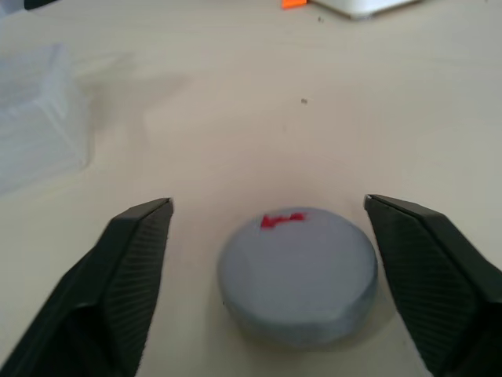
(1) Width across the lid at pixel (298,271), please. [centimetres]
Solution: 4.2 cm
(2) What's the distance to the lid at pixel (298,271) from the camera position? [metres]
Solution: 0.083 m
